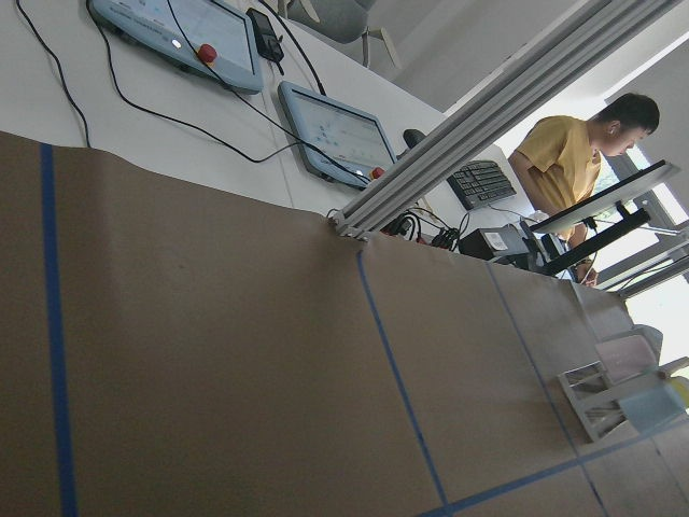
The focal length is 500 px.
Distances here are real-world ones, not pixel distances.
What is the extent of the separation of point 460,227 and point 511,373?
0.51 m

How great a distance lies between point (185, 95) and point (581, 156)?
184.6 cm

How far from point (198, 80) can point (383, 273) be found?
1.522 ft

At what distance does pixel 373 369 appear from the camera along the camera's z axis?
2.067ft

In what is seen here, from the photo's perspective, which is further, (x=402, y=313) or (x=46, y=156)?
(x=402, y=313)

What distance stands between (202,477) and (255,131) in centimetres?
63.4

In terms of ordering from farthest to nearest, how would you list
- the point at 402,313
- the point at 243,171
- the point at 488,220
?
the point at 488,220 > the point at 243,171 > the point at 402,313

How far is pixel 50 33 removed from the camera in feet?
2.27

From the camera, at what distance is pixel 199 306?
1.654ft

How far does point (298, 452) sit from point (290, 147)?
60.9cm

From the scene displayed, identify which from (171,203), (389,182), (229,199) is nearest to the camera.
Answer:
(171,203)

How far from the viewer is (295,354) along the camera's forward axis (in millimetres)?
556

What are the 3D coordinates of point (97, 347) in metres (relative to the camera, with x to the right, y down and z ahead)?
(-0.206, 0.071, 0.416)

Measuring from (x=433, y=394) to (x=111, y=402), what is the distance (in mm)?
426

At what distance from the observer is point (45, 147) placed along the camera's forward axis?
47.4cm

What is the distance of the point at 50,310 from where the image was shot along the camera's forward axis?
15.92 inches

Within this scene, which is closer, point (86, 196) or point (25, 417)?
point (25, 417)

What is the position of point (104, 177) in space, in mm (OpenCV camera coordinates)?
(-241, -85, 503)

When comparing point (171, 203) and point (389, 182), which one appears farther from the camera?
point (389, 182)

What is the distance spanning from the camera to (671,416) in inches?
33.51

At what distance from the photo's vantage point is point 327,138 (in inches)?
39.62

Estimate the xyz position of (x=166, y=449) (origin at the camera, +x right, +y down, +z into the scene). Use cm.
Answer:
(-14.7, 15.5, 41.1)

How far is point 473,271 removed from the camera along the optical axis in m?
0.96
